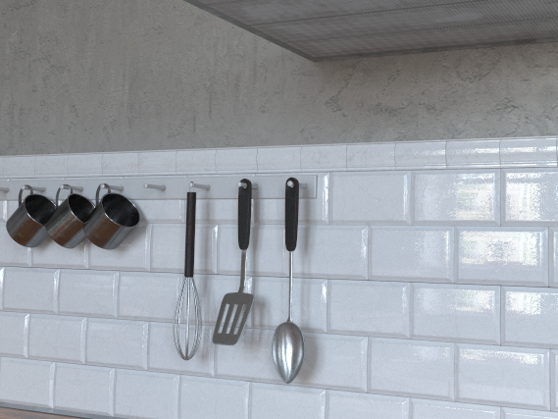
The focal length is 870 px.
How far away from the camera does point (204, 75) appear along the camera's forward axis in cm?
215

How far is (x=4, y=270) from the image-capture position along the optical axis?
2.37 m

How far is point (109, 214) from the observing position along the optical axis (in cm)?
218

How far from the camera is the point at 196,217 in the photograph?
209 cm

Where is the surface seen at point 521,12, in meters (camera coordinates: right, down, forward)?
(0.44, -0.35, 1.54)

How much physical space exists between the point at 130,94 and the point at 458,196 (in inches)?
36.4

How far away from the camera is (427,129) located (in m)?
1.88

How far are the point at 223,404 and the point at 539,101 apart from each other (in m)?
0.98

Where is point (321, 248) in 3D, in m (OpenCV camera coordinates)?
(0.09, 0.09, 1.93)

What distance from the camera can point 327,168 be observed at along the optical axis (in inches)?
76.5

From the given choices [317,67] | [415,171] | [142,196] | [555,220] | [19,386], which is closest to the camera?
[555,220]

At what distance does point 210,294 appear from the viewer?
206cm

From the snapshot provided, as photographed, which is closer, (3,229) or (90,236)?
(90,236)

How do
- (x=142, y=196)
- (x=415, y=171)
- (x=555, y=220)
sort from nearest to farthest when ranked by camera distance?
1. (x=555, y=220)
2. (x=415, y=171)
3. (x=142, y=196)

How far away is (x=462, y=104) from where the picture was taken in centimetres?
185

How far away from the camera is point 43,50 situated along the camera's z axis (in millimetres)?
2397

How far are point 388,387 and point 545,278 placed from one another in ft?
1.32

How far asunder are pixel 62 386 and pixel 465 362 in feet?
3.45

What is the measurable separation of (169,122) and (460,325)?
89cm

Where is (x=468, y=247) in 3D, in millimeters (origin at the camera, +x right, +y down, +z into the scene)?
(389, 78, 1784)

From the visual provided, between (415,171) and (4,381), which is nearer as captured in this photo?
(415,171)

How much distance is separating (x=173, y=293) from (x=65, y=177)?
456 mm

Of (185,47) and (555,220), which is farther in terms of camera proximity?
(185,47)
